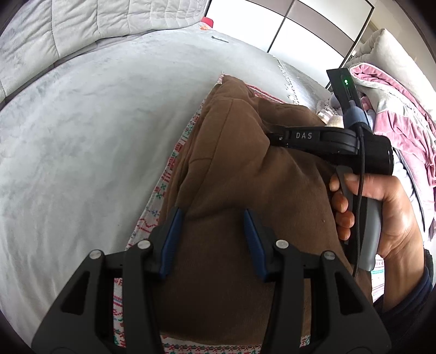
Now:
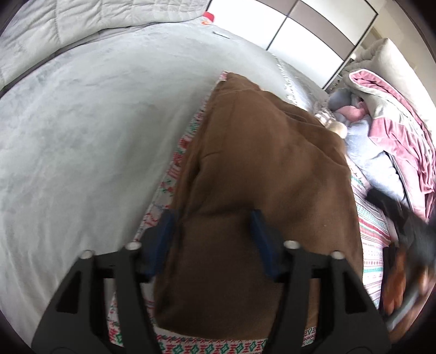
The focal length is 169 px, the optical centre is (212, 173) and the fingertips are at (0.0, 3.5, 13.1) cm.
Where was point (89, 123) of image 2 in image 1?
[87, 131]
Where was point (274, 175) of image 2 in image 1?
[268, 175]
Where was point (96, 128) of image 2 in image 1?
[94, 136]
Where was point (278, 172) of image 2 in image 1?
[271, 171]
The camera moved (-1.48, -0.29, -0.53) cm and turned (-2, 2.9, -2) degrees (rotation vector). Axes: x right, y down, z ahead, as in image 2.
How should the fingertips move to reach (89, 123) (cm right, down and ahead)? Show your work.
Match in image 1: (87, 131)
Lens distortion: too large to triangulate
Estimated depth ~ 18.0 cm
Right of the camera ~ -17.0 cm
Down from the camera ~ -7.0 cm
From the fingertips = (right, down, depth) - fingertips = (-17.0, -7.0, 18.0) - (0.0, 3.5, 13.1) = (-17.0, -10.5, 4.9) cm
Between the fingers? no
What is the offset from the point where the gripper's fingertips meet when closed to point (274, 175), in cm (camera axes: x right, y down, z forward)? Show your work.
Match in image 1: (268, 175)
Lens distortion: too large to triangulate
Estimated depth ~ 13.7 cm
Right of the camera ~ 5.3 cm
Down from the camera ~ 0.2 cm
From the fingertips = (right, down, depth) - fingertips = (5.3, 0.2, 13.7) - (0.0, 3.5, 13.1) = (5.3, -3.3, 0.6) cm
Between the fingers? no
